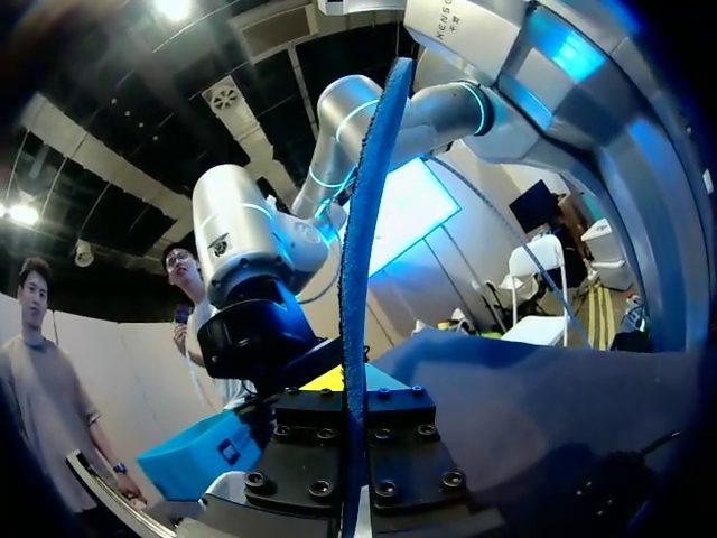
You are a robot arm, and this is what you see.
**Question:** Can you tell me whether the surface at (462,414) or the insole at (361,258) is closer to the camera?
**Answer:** insole at (361,258)

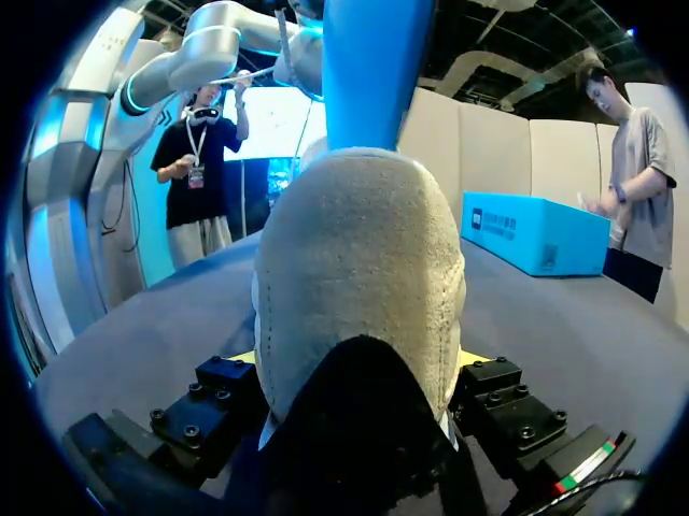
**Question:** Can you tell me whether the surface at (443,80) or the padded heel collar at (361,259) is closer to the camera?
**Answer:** padded heel collar at (361,259)

